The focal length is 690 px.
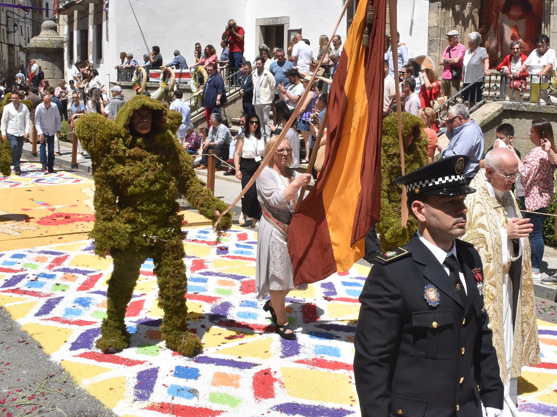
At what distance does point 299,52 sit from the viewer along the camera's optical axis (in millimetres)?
16619

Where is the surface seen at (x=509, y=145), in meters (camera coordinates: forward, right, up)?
(7.67, 2.65, 0.73)

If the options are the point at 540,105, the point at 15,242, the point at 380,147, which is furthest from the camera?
the point at 540,105

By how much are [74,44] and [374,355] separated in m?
33.8

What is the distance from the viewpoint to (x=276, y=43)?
970 inches

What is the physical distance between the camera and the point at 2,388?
5426 mm

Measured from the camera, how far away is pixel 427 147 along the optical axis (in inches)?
271

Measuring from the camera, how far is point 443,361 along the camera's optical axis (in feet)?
9.40

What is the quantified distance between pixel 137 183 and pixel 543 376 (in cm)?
367

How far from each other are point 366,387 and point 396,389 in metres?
0.16

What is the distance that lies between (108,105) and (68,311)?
11.0 meters

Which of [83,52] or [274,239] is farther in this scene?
[83,52]

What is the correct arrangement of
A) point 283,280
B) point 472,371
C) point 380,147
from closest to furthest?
point 472,371, point 380,147, point 283,280

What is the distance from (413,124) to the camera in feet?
21.8

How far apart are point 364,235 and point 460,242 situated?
2.35 meters

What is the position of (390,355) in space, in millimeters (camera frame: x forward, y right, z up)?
(2830, 464, -611)

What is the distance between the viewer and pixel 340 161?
5529 millimetres

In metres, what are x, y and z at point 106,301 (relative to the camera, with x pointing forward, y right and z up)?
(7.17, -1.72, -0.94)

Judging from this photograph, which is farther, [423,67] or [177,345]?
[423,67]

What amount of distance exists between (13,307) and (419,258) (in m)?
5.60

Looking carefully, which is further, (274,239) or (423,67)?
(423,67)

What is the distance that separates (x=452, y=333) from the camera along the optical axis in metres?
2.88

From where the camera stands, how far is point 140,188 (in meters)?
5.72
